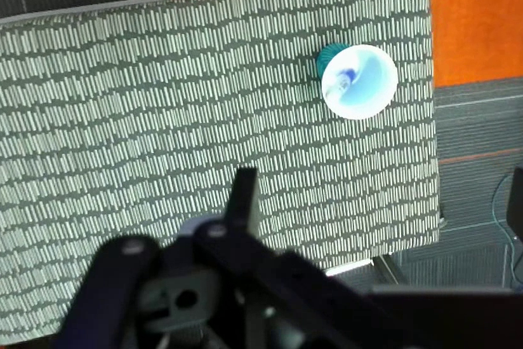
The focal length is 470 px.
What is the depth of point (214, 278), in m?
0.11
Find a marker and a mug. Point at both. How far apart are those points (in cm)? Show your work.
Marker: pixel (340, 84), depth ~ 62.3 cm
Mug: pixel (377, 87), depth ~ 60.3 cm
Difference across the image ~ 4.6 cm
Depth difference = 62.3 - 60.3 = 2.0 cm
Straight-line distance = sqrt(difference across the image**2 + depth difference**2) = sqrt(4.6**2 + 2.0**2) = 5.0 cm
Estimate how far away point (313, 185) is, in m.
0.75
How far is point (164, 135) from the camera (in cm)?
67.3
